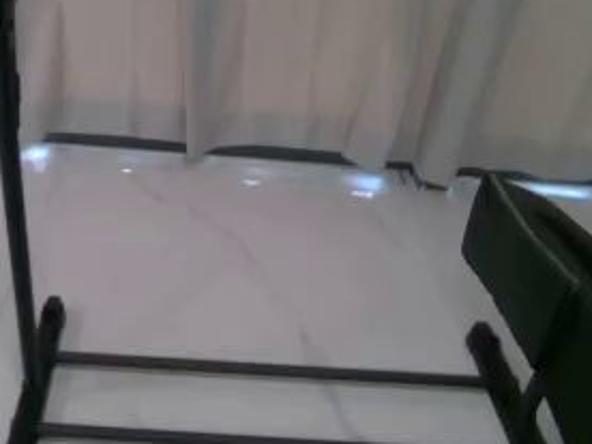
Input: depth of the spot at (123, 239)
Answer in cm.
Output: Somewhere near 135.1 centimeters.
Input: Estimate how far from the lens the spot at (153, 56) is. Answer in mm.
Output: It's about 1558 millimeters away.
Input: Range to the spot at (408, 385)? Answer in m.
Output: It's 1.152 meters away.
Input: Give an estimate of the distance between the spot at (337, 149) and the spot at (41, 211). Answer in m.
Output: 0.709 meters
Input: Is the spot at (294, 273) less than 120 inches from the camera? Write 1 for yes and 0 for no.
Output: 1
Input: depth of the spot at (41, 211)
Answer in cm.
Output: The spot at (41, 211) sits about 138.3 centimeters away.
